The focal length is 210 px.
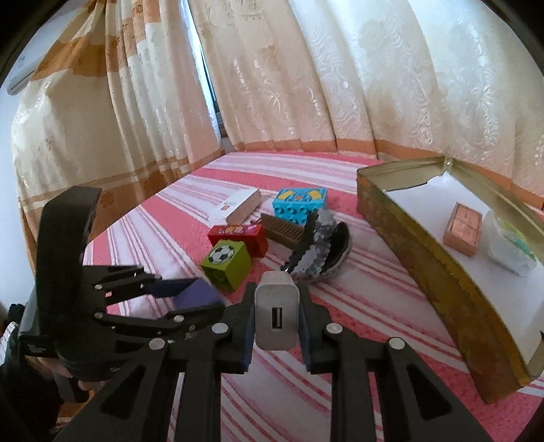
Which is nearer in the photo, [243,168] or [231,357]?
[231,357]

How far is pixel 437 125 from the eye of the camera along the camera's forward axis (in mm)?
245

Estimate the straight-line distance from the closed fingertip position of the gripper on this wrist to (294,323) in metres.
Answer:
0.032

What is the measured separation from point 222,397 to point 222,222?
0.207 m

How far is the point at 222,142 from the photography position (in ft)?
2.236

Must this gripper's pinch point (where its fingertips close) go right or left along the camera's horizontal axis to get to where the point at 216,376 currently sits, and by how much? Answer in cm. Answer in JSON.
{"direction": "left", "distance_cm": 2.1}

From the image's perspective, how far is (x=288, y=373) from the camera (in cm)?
12.3

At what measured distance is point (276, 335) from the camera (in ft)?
0.331

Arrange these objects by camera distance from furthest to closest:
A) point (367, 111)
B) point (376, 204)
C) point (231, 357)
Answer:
point (367, 111) > point (376, 204) > point (231, 357)

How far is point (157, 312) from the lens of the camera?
18.8 centimetres

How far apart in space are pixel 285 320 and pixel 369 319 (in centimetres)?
8.3

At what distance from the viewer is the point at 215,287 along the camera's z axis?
203mm

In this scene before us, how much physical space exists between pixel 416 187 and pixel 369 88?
0.775 feet

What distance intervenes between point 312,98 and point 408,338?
0.452m

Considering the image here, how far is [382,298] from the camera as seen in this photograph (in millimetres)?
153

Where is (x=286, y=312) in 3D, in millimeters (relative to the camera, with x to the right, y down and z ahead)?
(6, 39, 100)

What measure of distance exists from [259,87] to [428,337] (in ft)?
1.921

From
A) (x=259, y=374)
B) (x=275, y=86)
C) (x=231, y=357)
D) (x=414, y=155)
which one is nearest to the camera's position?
(x=231, y=357)

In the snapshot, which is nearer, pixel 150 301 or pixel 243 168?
pixel 150 301

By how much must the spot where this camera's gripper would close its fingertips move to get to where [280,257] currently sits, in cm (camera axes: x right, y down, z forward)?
(0.5, -1.2, 9.1)

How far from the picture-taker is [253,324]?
0.097 metres

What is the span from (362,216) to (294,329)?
7.52 inches

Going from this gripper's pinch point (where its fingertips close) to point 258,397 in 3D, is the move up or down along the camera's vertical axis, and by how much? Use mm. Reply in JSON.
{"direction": "down", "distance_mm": 76}

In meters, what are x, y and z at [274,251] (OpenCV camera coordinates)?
(0.000, 0.019, 0.230)

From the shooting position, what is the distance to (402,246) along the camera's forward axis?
167 millimetres

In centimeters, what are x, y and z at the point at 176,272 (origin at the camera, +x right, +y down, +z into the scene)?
(-12.1, 4.7, 23.6)

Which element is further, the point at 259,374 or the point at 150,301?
the point at 150,301
